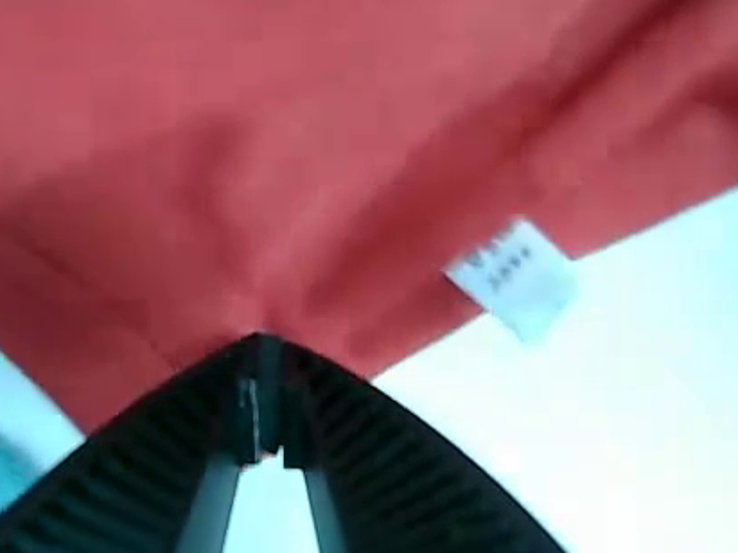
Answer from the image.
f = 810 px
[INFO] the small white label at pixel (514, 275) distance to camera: 5.5 inches
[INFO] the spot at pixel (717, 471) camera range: 6.6 inches
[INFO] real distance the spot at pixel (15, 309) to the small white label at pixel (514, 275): 3.3 inches
